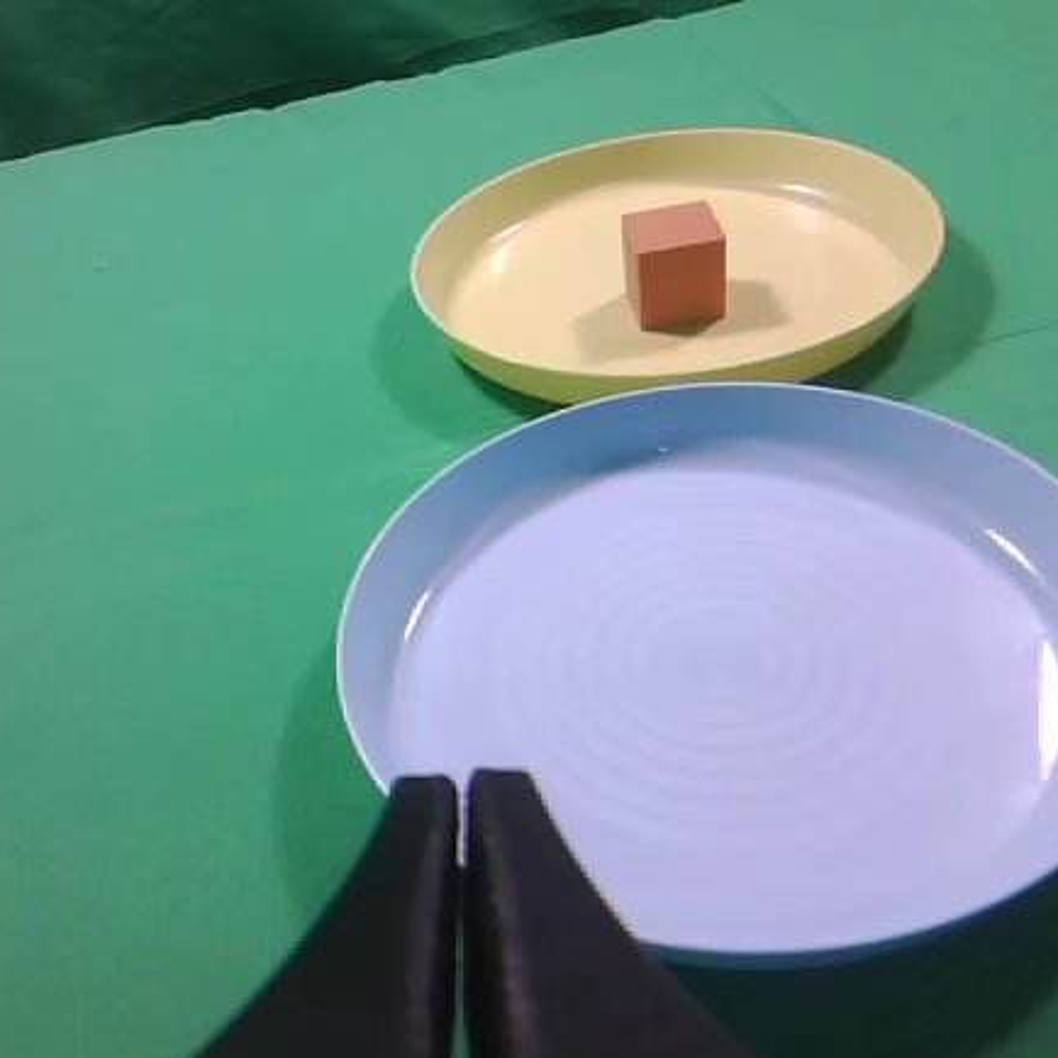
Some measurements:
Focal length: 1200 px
1. Would the cube block at pixel 674,264 make it through a 19 millimeters-wide passage?
no
